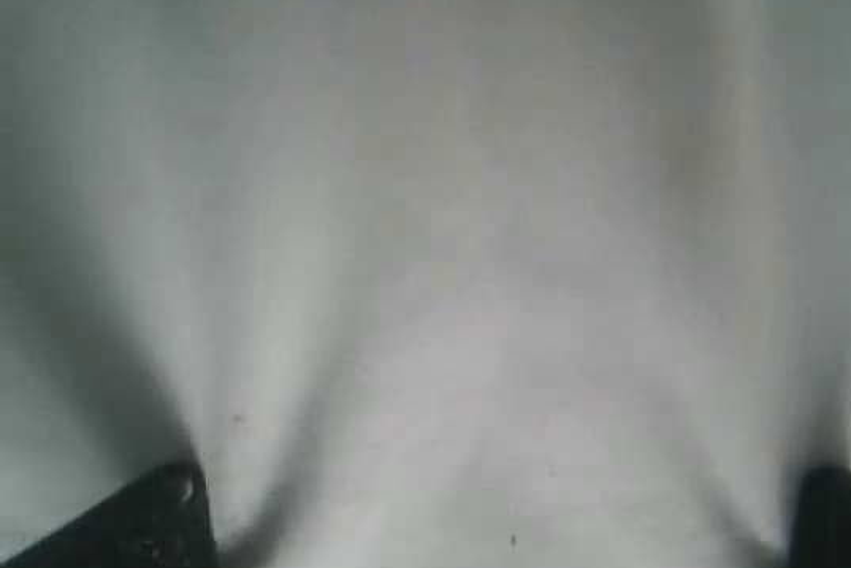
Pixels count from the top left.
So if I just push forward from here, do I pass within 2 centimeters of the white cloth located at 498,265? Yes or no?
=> No.
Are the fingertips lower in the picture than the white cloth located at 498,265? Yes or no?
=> Yes.
